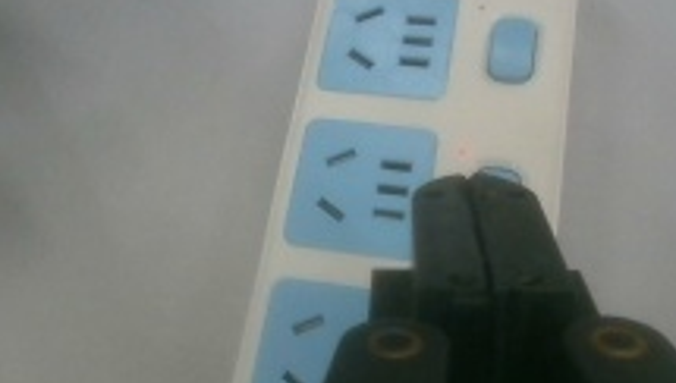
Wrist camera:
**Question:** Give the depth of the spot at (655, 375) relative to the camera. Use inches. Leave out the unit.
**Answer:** 2.5

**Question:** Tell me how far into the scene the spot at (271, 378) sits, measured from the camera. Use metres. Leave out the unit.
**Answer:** 0.161

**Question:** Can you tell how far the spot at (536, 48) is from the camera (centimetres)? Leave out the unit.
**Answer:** 17.6

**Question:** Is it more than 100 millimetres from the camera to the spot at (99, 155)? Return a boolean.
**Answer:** true

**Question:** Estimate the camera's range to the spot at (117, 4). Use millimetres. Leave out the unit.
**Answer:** 240

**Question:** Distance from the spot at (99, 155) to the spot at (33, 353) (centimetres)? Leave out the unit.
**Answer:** 6.2

